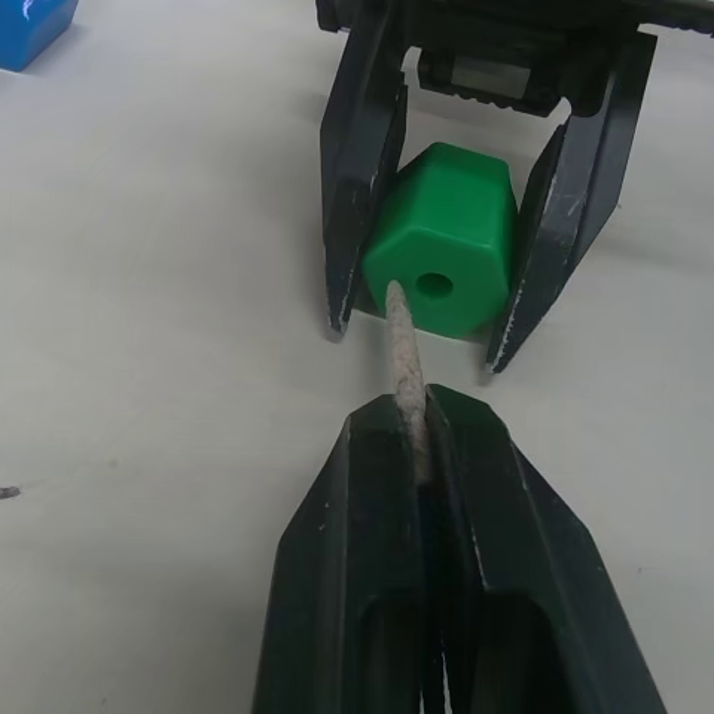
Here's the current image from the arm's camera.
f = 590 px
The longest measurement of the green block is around 0.041 metres.
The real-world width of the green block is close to 0.029 metres.
